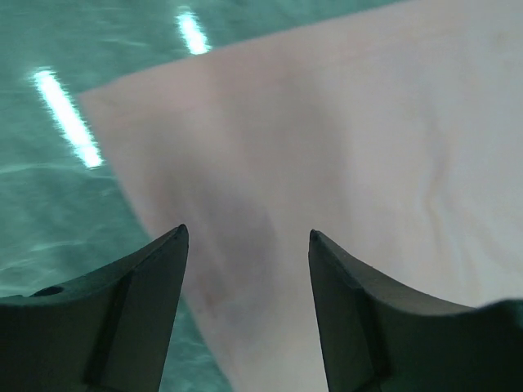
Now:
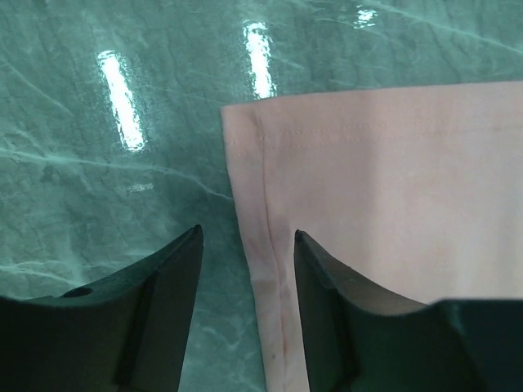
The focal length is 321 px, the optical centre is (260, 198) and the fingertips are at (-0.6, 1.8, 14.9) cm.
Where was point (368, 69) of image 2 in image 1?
[209, 32]
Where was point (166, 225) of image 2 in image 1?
[62, 216]
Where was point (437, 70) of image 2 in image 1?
[275, 20]
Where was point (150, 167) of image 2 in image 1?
[27, 166]
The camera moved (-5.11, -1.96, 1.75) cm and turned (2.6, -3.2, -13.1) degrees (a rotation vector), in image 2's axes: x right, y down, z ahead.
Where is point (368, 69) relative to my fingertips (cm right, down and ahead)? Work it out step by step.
Same point in image 1: (209, 32)
Lens distortion: small
Without the rotation = (209, 32) rotated by (-2.6, 3.2, 13.1) degrees = (264, 46)
Disparity in x = 264 − 368 = -104 px
Pixels from centre = 264 − 260 = 4 px
Depth = (focal length × move right − pixels from centre × move ahead) ÷ disparity = (321 × (-5.11) − 4 × 1.75) ÷ (-104) = (-1640.31 − 7) ÷ (-104) = -1647.31 ÷ (-104) = 15.8 cm
Right of the camera = (x − centre x) × depth ÷ focal length = (368 − 260) × 15.8 ÷ 321 = 5.3 cm
Down from the camera = (y − centre y) × depth ÷ focal length = (69 − 198) × 15.8 ÷ 321 = -6.3 cm
From the fingertips = (right, down, depth) − fingertips = (5.3, -6.3, 15.8) − (-0.6, 1.8, 14.9) = (5.9, -8.1, 0.9) cm
Between the fingers? no
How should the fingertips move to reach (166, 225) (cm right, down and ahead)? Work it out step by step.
Same point in image 1: (62, 216)
Lens distortion: small
Without the rotation = (62, 216) rotated by (-2.6, 3.2, 13.1) degrees = (85, 188)
Disparity in x = 85 − 166 = -81 px
Pixels from centre = 85 − 260 = -175 px
Depth = (focal length × move right − pixels from centre × move ahead) ÷ disparity = (321 × (-5.11) − (-175) × 1.75) ÷ (-81) = (-1640.31 − (-306.25)) ÷ (-81) = -1334.06 ÷ (-81) = 16.5 cm
Right of the camera = (x − centre x) × depth ÷ focal length = (166 − 260) × 16.5 ÷ 321 = -4.8 cm
Down from the camera = (y − centre y) × depth ÷ focal length = (225 − 198) × 16.5 ÷ 321 = 1.4 cm
From the fingertips = (right, down, depth) − fingertips = (-4.8, 1.4, 16.5) − (-0.6, 1.8, 14.9) = (-4.2, -0.4, 1.6) cm
Between the fingers? maybe
